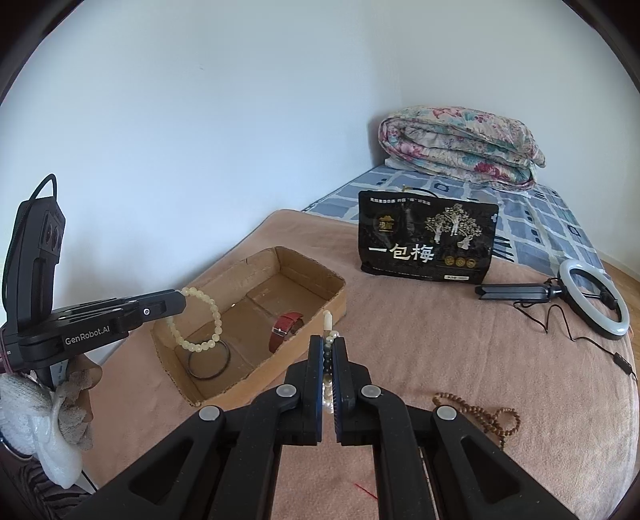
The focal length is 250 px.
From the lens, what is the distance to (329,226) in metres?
0.580

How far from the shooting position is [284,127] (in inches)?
22.64

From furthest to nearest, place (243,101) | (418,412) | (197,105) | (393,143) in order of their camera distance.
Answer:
(393,143) → (243,101) → (197,105) → (418,412)

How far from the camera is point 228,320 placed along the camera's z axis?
375 millimetres

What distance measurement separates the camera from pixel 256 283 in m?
0.428

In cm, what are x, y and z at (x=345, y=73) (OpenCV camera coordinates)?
(8.5, -76.6, 68.2)

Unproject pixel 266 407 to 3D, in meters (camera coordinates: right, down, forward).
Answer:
(-0.017, 0.041, 0.068)

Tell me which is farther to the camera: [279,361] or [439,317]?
[439,317]

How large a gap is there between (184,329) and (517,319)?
0.547 metres

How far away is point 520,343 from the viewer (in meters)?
0.277

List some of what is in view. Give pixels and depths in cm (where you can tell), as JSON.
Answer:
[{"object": "pale bead bracelet", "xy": [201, 320]}, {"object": "cardboard box", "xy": [256, 372], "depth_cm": 24.7}, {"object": "pink blanket", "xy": [440, 340], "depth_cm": 31.3}, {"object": "dark ring", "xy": [209, 360]}, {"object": "red-strap watch", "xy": [285, 324], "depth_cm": 29.1}, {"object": "brown bead strand", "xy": [480, 412]}]

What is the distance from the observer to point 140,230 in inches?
14.24

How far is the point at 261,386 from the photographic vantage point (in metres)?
0.275

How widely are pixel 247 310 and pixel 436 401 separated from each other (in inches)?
12.27

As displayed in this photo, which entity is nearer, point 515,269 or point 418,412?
point 418,412

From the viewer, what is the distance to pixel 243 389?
0.243 meters

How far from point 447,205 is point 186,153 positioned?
0.485 metres

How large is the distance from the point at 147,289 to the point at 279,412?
47.7 centimetres
